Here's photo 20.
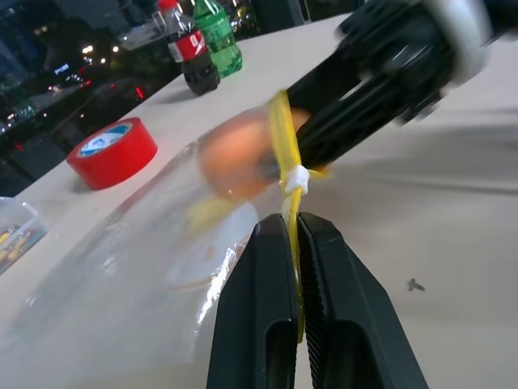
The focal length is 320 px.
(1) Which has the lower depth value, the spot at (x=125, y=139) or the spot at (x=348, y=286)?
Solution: the spot at (x=348, y=286)
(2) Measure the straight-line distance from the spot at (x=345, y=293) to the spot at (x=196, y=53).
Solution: 0.515 m
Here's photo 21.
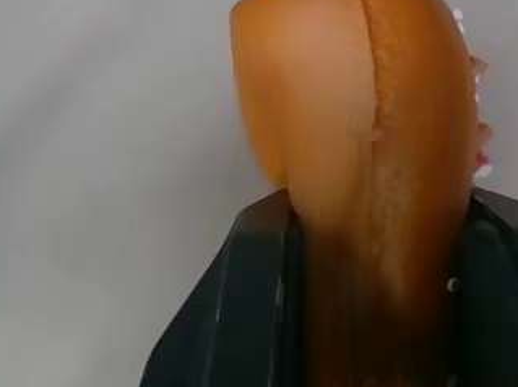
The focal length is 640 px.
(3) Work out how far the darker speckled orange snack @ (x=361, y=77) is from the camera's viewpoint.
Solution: 0.077 m
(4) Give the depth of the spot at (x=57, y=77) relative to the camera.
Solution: 0.134 m
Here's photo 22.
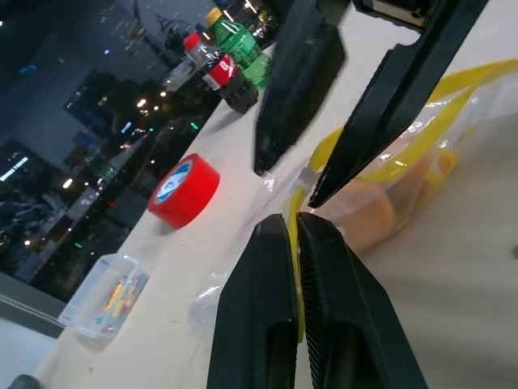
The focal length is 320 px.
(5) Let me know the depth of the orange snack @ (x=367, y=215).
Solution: 0.178 m
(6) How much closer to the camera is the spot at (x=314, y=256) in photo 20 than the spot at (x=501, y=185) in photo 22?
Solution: 0.089 m
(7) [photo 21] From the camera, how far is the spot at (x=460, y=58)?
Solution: 0.081 m
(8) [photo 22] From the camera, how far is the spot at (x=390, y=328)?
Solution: 0.061 m
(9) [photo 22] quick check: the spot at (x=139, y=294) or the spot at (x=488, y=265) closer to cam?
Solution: the spot at (x=488, y=265)
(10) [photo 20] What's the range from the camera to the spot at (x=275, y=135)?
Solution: 0.133 m
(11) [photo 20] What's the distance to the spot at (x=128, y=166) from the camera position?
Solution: 0.402 m
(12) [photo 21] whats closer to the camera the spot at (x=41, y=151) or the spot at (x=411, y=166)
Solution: the spot at (x=411, y=166)
